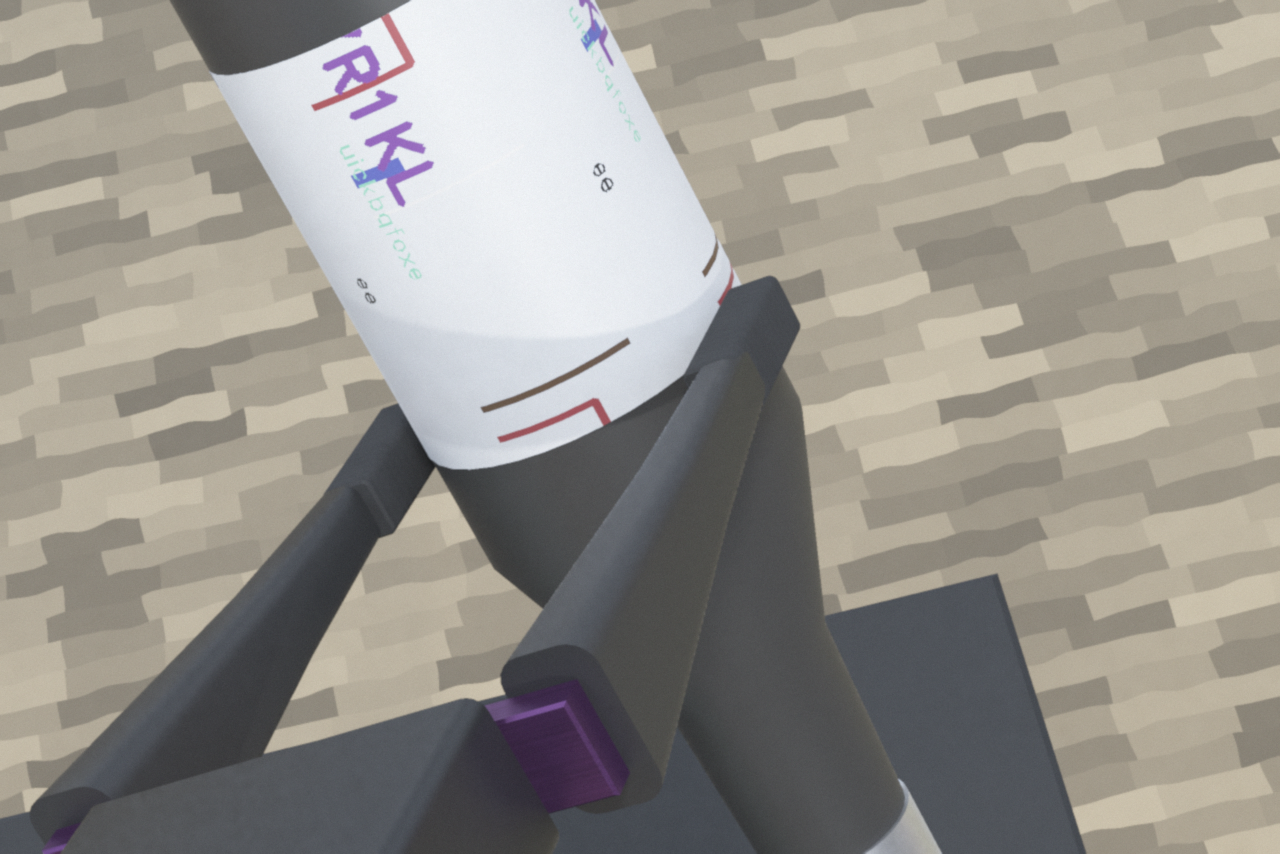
does the spot at (x=250, y=607) sit closer to the lens than the spot at (x=227, y=801) does
Yes or no?
no

camera to the spot at (x=442, y=770) longer than camera to the spot at (x=855, y=699)? Yes or no?
no

How much more distant than the spot at (x=650, y=477) is the spot at (x=913, y=687)? In millimetres, please.
321 mm

Compute the depth of the spot at (x=464, y=563) in camera coordinates. In millimetres, please.
1735 mm

how far the spot at (x=442, y=770) from the spot at (x=250, y=607)
In millimetres, please.
100 mm

